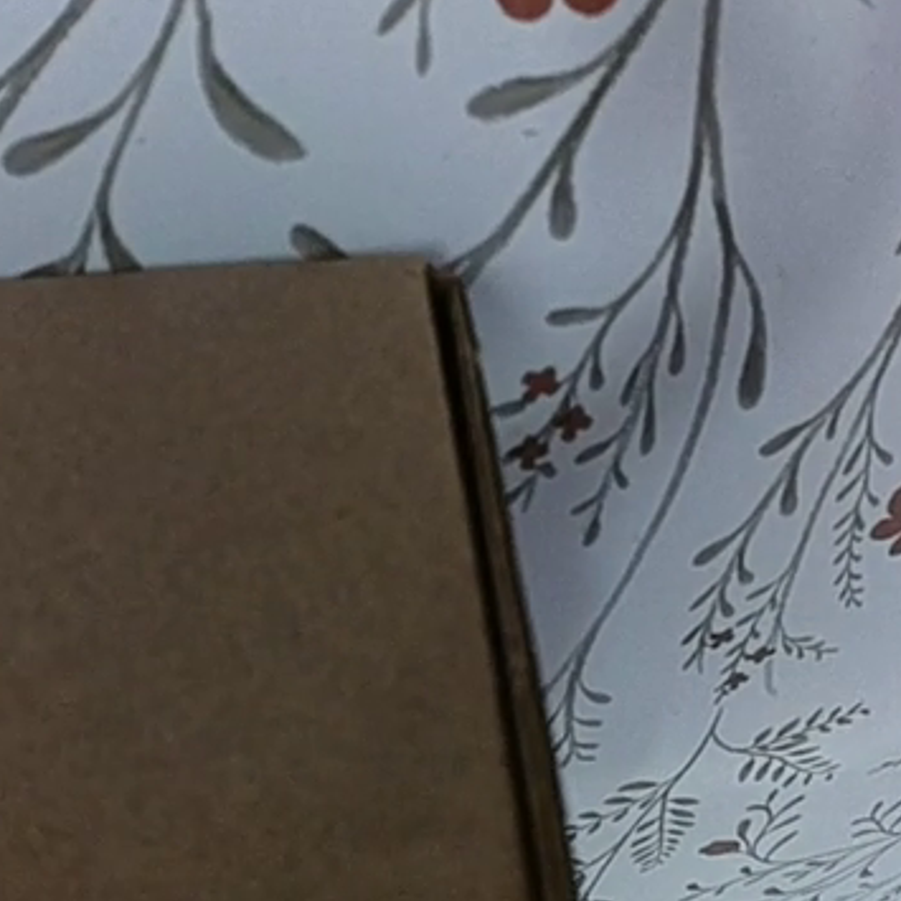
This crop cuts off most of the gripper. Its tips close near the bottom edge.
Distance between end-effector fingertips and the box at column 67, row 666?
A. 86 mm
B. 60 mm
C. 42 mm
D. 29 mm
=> B.
